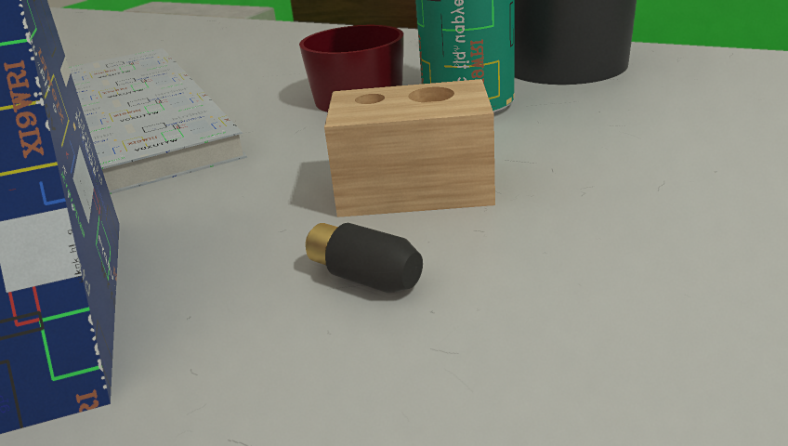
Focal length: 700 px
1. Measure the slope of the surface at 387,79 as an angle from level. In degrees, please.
83°
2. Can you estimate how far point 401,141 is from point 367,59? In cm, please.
12.6 cm
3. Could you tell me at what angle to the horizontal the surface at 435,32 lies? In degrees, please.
90°
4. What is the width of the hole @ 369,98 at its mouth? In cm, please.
1.3 cm
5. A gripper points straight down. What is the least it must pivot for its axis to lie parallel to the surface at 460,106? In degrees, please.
90°
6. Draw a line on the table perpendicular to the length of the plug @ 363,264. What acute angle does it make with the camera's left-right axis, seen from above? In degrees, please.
53°
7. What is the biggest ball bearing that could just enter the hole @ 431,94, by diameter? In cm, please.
2.0 cm
